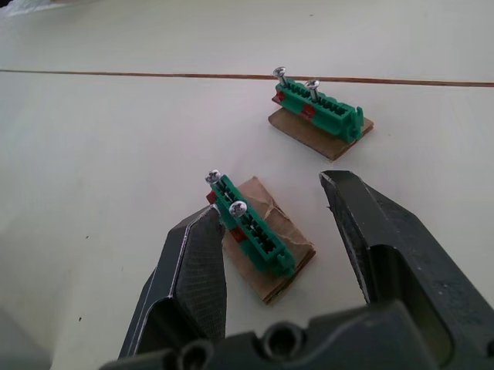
The length of the green screw holder at x=261, y=244 is what?
a) 47 mm b) 29 mm
a
Find the real distance, not the image one, between the small screw at x=312, y=84 and the green screw holder at x=261, y=244.
a) 39 mm b) 82 mm
b
